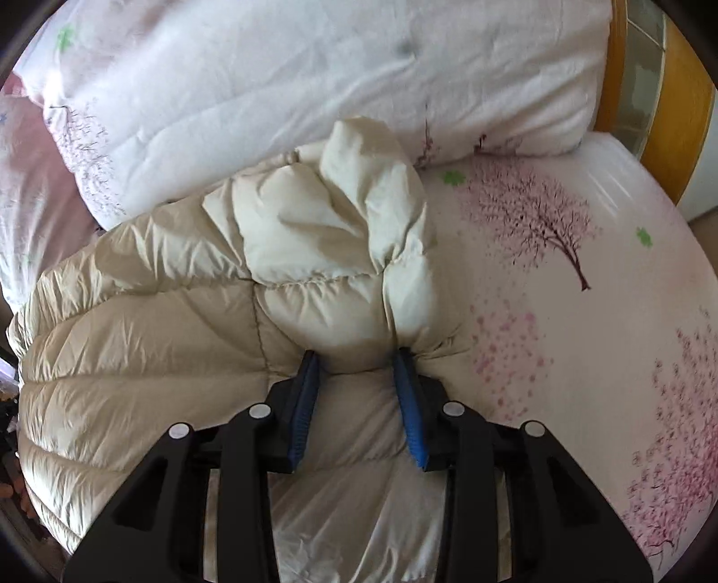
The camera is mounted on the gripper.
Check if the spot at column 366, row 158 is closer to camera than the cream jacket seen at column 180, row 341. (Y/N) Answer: Y
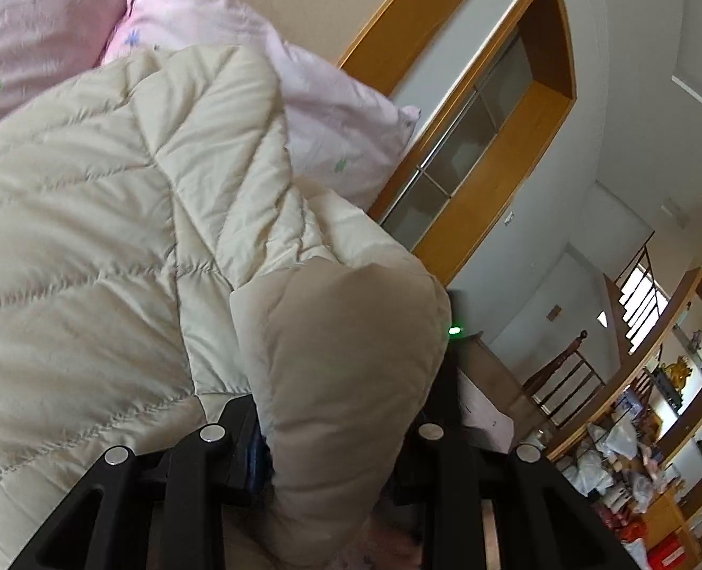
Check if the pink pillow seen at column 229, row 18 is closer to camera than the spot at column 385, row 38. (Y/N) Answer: Y
